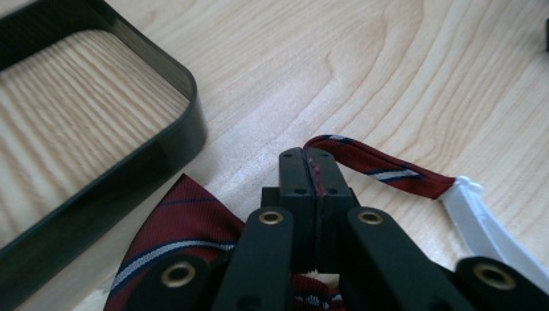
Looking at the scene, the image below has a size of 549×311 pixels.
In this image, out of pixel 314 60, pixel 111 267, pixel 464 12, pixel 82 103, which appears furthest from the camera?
pixel 464 12

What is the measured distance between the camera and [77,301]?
104 millimetres

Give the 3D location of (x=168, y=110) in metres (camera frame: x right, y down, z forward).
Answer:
(-0.048, -0.021, 0.131)

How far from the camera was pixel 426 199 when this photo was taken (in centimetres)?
12.3

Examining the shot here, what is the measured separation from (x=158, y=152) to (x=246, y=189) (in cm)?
3.9

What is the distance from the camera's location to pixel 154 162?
4.24 inches

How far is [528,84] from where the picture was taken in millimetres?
155

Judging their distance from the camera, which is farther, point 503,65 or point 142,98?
point 503,65

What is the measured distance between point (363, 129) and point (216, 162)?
7.2 centimetres

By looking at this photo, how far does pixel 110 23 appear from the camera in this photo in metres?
0.142

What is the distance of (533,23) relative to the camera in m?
0.178

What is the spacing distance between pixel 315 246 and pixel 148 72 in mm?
115

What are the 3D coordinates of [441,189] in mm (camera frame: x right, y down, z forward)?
(69, 14, 117)

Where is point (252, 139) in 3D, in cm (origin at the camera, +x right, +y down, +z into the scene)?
(-1.1, -0.7, 13.6)

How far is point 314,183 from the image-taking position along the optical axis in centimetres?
8.6

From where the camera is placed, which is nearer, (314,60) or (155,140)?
(155,140)

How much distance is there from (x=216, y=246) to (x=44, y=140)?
0.302 feet

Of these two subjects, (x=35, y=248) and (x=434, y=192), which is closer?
(x=35, y=248)

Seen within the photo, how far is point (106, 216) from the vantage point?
0.352 ft

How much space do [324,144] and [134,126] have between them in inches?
3.29

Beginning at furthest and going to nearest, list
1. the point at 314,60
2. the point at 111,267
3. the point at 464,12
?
the point at 464,12, the point at 314,60, the point at 111,267

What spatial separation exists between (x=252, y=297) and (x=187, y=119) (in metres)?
0.074

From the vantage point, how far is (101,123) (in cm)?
12.7
